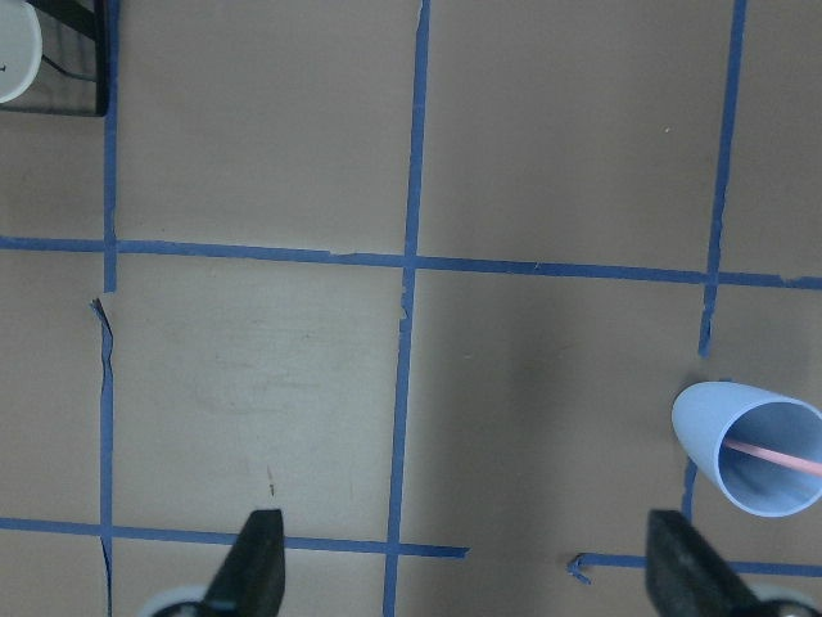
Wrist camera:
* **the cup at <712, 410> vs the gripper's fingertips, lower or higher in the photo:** Higher
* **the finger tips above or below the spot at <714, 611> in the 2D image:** Above
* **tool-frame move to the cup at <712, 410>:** Right 19 cm, then down 4 cm, then forward 25 cm
